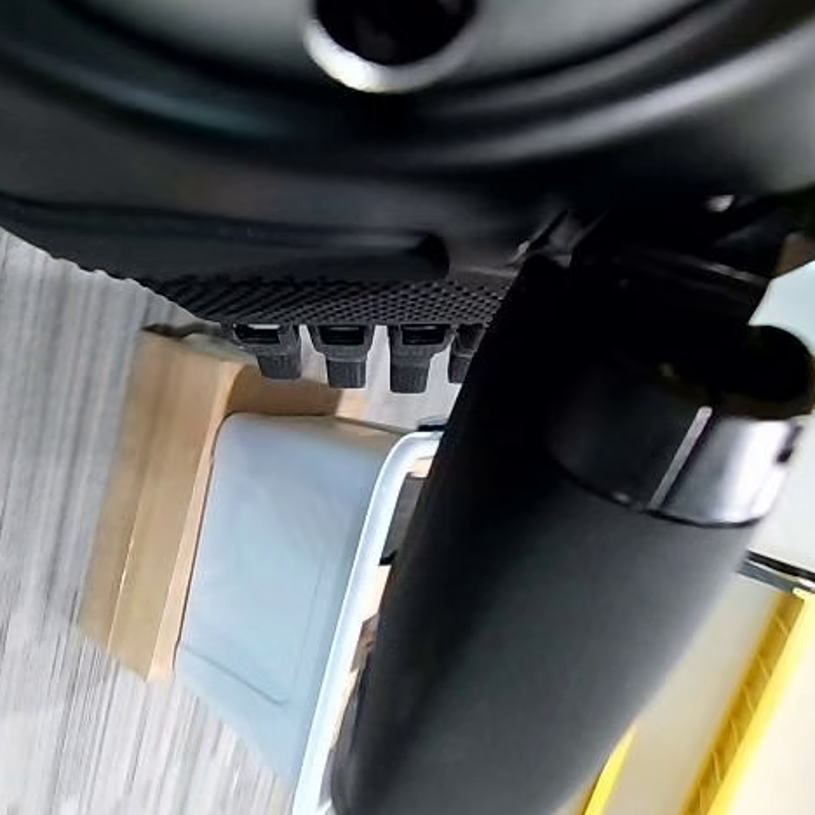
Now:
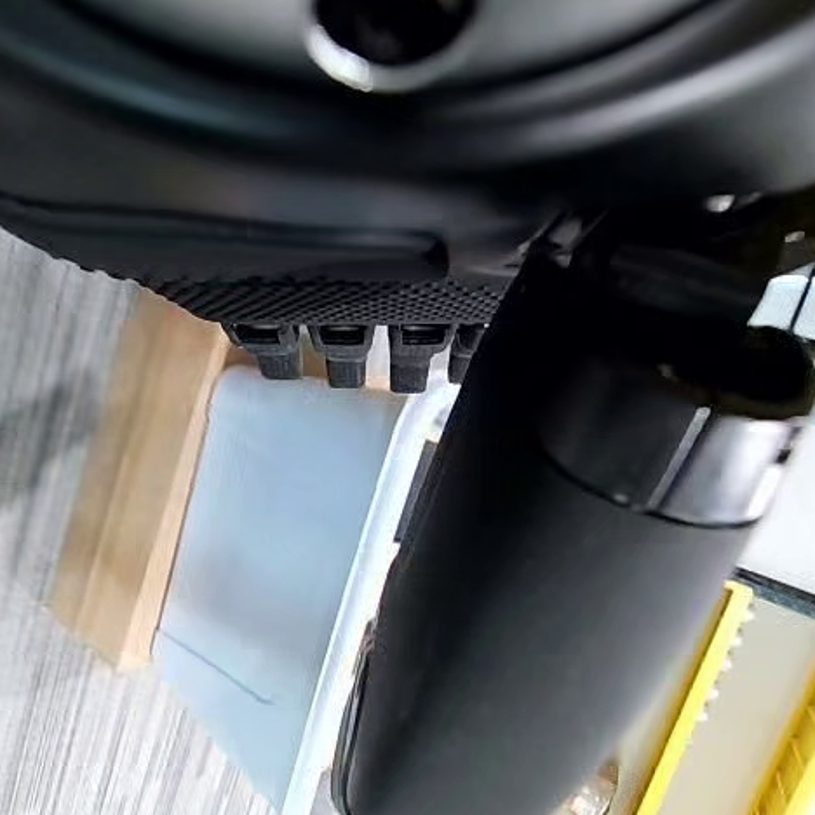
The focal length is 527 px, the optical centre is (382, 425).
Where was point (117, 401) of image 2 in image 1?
[129, 446]
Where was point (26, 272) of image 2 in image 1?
[46, 346]
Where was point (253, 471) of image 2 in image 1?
[256, 509]
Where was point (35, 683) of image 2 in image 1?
[70, 691]
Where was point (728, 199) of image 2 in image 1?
on the gripper
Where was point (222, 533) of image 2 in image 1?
[232, 561]
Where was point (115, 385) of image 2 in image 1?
[126, 432]
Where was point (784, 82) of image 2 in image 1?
on the gripper
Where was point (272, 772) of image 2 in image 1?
[287, 755]
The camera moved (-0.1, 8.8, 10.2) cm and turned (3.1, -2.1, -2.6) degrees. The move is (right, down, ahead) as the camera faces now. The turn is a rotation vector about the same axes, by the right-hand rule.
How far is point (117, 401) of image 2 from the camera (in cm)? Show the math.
Match in image 1: (129, 446)
Lens distortion: small
With the camera's turn undone = (129, 446) rotated by (-3.1, 2.1, 2.6) degrees = (150, 463)
Shift in y = 463 - 401 = 62 px
Pixels from centre = 463 - 425 = 38 px
Depth = (focal length * move down - pixels from centre * move ahead) / shift = (527 * 8.8 - 38 * 10.2) / 62 = (4637.6 - 387.6) / 62 = 4250 / 62 = 68.5 cm
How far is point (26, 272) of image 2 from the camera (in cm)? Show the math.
Match in image 1: (46, 346)
Lens distortion: small
With the camera's turn undone = (46, 346) rotated by (-3.1, 2.1, 2.6) degrees = (78, 362)
Shift in y = 362 - 272 = 90 px
Pixels from centre = 362 - 425 = -63 px
Depth = (focal length * move down - pixels from centre * move ahead) / shift = (527 * 8.8 - (-63) * 10.2) / 90 = (4637.6 - (-642.6)) / 90 = 5280.2 / 90 = 58.7 cm
